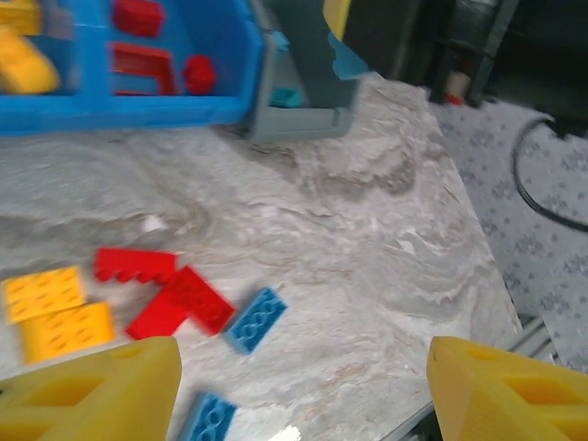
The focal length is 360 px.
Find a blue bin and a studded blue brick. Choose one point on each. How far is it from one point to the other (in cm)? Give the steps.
Blue bin: at (219, 29), depth: about 38.6 cm
Studded blue brick: at (254, 322), depth: about 34.9 cm
Difference in the image plane: about 30.7 cm
Depth difference = 38.6 - 34.9 = 3.7 cm
Distance = sqrt(difference in the image plane^2 + depth difference^2) = sqrt(30.7^2 + 3.7^2) = 30.9 cm
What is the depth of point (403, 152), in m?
0.62
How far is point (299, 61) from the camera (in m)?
0.52
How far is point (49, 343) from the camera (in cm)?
26.1
